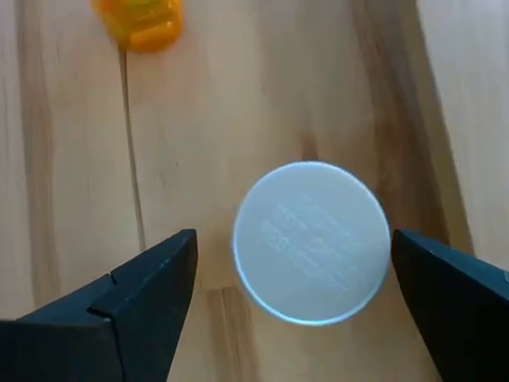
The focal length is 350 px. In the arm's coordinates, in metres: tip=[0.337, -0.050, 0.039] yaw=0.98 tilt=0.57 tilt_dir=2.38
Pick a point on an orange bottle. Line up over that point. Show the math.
Orange bottle: at (143, 21)
Spot straight below the gripper: (283, 255)
Error right in the picture ≈ -0.064 m
Error up in the picture ≈ 0.098 m
Picture right, in the arm's axes = (cos(yaw), sin(yaw)) = (cos(0.98), sin(0.98)) = (0.557, 0.830)
Picture up, in the arm's axes = (-sin(yaw), cos(yaw)) = (-0.830, 0.557)
Move = error right * picture right + error up * picture up = -0.064 * (0.557, 0.830) + 0.098 * (-0.830, 0.557) = (-0.117, 0.001) m
Target = tip + move = (0.337, -0.050) + (-0.117, 0.001) = (0.220, -0.049) m
Length of the move = sqrt((-0.117)^2 + 0.001^2) = 0.117 m
Lined up before moving (within 0.02 m)? 0.117 >= 0.02, so no
